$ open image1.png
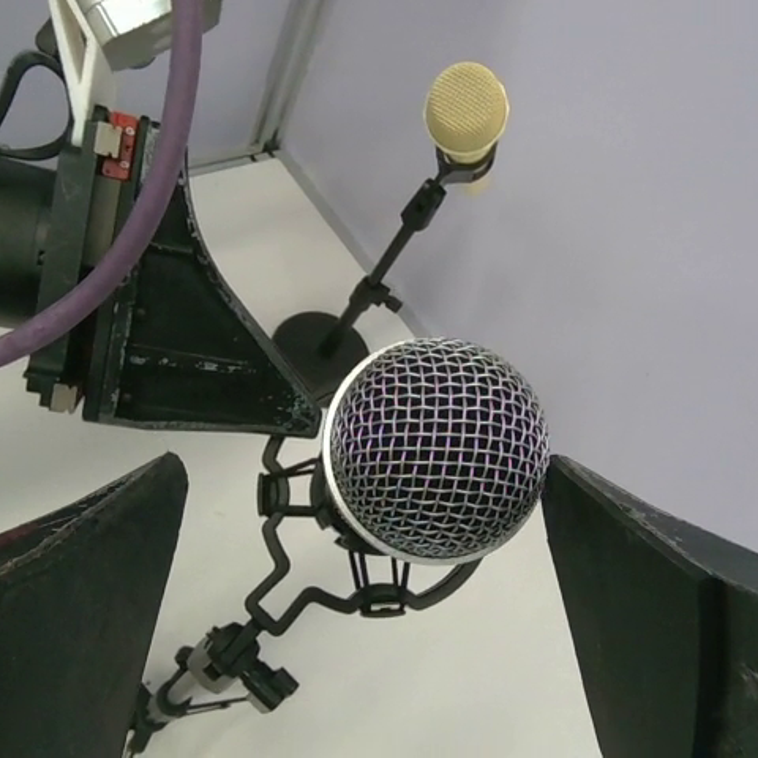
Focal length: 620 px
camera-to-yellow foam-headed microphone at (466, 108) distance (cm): 34.1
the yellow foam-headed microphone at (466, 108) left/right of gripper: right
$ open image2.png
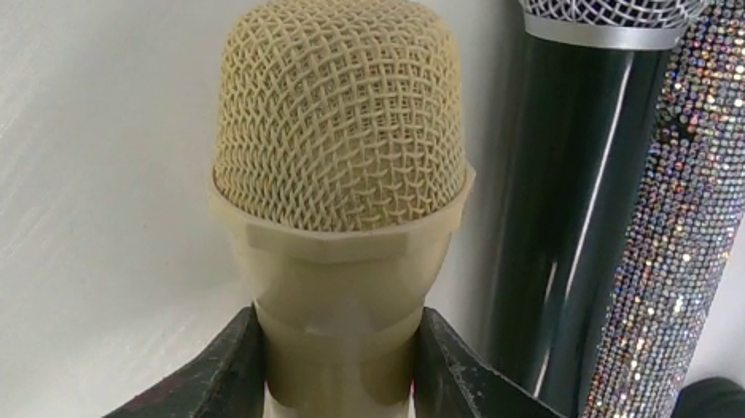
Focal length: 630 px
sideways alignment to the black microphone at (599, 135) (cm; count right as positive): 6.2
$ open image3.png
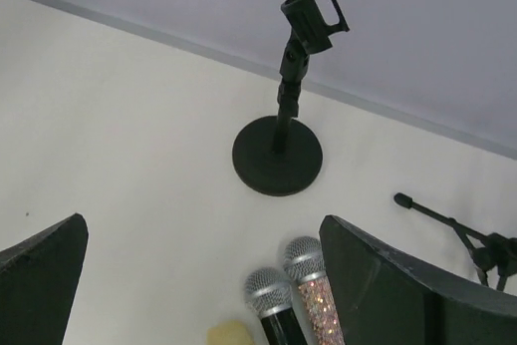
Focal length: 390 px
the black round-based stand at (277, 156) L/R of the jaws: right
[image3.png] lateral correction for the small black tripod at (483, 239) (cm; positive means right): 28.1
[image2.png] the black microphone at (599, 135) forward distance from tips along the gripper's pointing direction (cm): 3.5
